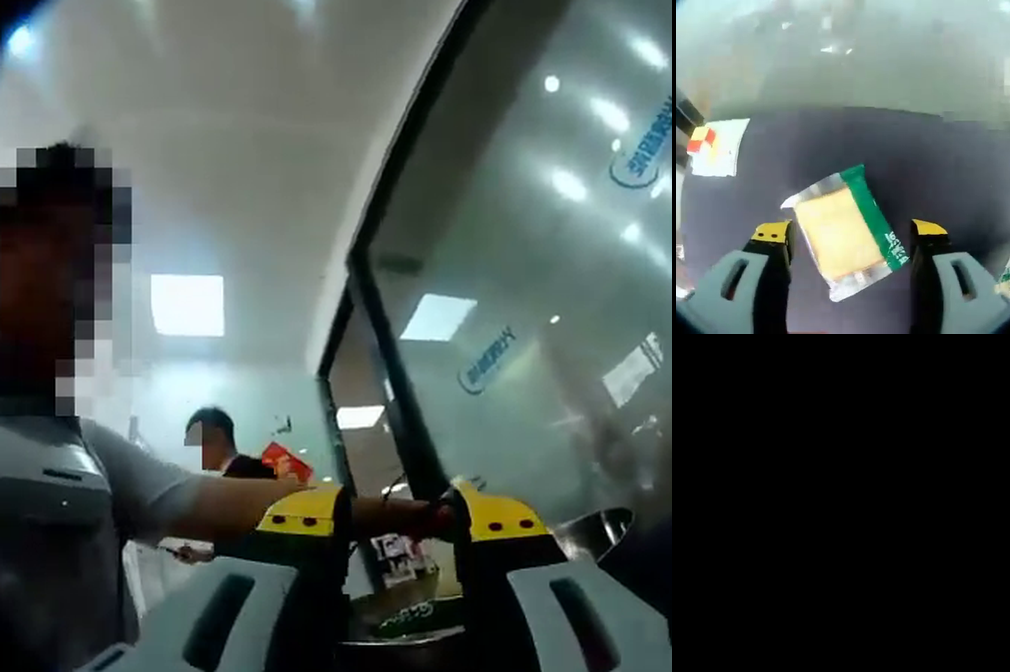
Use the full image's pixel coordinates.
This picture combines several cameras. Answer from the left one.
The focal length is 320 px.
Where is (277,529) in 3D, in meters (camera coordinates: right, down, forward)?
(-0.018, 0.052, 0.074)

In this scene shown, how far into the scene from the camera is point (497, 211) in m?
0.682

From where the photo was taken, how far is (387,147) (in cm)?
117.7

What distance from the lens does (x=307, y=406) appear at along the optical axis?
2117mm

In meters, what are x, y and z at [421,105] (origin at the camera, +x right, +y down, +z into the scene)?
(0.295, -0.940, 1.004)

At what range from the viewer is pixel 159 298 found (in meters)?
1.712

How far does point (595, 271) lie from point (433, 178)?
0.688 meters

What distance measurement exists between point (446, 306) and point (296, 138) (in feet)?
3.056

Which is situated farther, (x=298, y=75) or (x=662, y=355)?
(x=298, y=75)

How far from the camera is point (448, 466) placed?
2.870 ft

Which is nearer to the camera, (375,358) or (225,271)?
(375,358)

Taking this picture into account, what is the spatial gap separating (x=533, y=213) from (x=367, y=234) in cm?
98.6

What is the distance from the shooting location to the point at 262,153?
117.4 cm

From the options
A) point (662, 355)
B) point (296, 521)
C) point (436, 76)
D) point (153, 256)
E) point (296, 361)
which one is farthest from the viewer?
point (296, 361)

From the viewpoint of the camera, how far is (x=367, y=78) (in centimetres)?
94.2

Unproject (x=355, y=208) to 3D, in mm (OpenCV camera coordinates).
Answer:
(76, -606, 1428)

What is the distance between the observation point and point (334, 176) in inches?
50.85

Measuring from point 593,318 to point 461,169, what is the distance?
1.989 ft

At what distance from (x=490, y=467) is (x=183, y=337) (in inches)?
76.83

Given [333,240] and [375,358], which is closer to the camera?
[375,358]

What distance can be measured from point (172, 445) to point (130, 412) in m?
0.424

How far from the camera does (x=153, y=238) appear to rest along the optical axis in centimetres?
141.1

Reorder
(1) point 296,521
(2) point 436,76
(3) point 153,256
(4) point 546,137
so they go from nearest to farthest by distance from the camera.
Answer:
(1) point 296,521
(4) point 546,137
(2) point 436,76
(3) point 153,256
